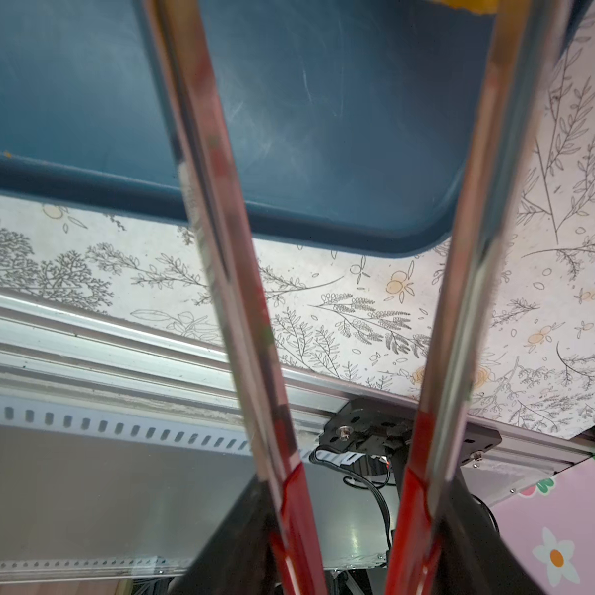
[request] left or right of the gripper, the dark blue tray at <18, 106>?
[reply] Hmm, left.
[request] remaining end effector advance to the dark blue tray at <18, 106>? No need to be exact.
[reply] 0.07 meters forward.
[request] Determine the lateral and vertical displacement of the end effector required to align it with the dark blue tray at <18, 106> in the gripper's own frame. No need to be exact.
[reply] The gripper should go 0.12 meters left and 0.09 meters up.
